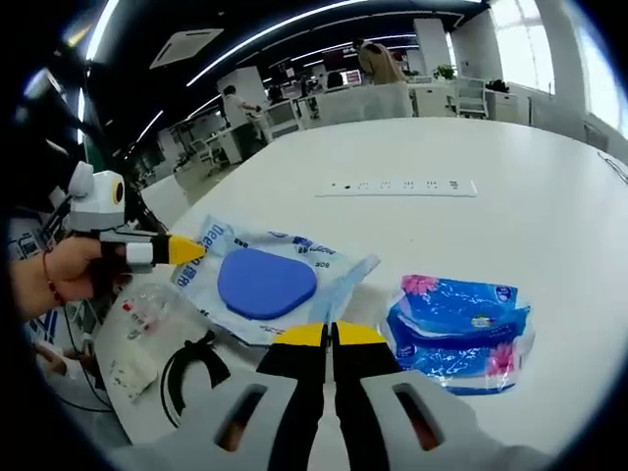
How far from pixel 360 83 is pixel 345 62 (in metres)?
0.432

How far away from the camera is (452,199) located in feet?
0.915

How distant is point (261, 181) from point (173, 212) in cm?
167.5

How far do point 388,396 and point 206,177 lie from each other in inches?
189.53

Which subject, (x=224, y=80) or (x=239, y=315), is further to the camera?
(x=224, y=80)

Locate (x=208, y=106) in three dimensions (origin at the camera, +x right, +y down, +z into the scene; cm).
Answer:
(-288.5, -301.2, 383.2)

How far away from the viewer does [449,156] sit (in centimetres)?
38.9

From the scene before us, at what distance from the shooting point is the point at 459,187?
11.64 inches

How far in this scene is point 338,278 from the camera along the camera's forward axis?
0.179m

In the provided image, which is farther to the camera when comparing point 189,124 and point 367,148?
point 189,124

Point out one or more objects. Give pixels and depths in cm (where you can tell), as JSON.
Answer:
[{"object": "black cable", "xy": [186, 373]}, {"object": "small clear bag", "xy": [137, 334]}, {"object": "white power strip", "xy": [402, 187], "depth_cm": 33.7}, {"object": "blue tissue pack", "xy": [459, 332], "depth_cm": 12.2}]

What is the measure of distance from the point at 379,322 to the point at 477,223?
0.629ft

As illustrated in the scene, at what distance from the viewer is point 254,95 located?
382.7 cm

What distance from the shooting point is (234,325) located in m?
0.162

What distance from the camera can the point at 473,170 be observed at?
32.5 cm

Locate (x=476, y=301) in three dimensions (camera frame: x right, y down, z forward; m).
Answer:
(0.137, 0.067, 0.143)

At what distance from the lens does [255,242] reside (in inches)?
9.00
